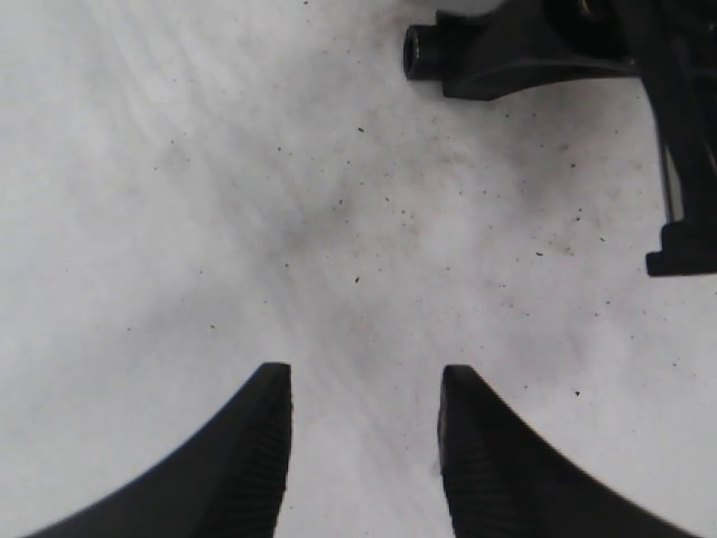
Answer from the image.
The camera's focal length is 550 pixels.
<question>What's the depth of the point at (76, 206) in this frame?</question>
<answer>0.180 meters.</answer>
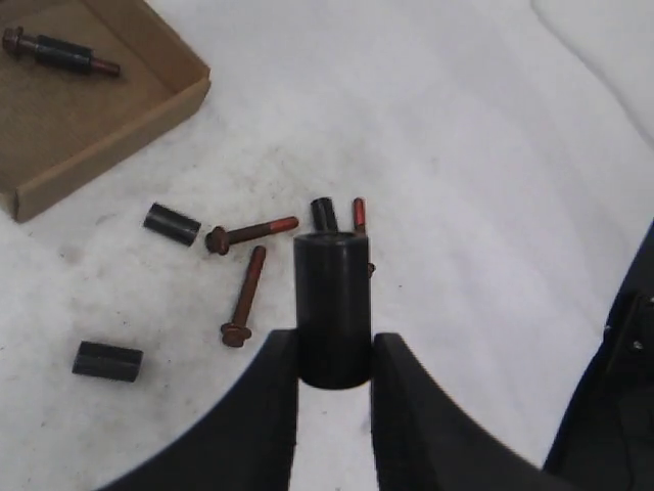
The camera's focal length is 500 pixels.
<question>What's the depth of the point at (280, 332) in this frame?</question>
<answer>0.113 meters.</answer>
